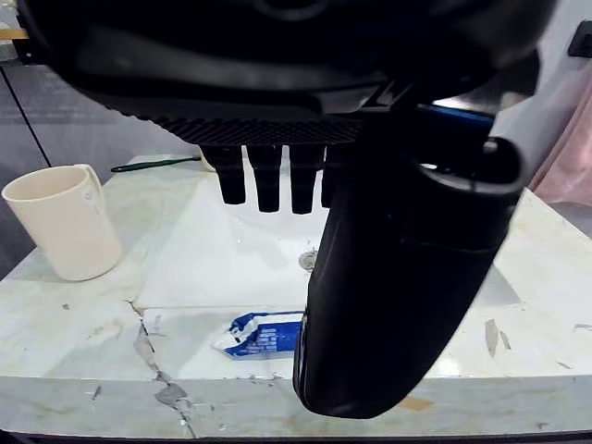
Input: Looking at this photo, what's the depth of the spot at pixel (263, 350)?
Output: 26.0 cm
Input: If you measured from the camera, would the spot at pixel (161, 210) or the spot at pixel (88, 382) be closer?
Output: the spot at pixel (88, 382)
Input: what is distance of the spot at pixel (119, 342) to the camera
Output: 26.9 cm
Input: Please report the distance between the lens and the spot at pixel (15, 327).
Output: 27.7 cm
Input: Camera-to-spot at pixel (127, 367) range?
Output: 24.9 cm
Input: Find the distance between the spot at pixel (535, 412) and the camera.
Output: 27.5 cm
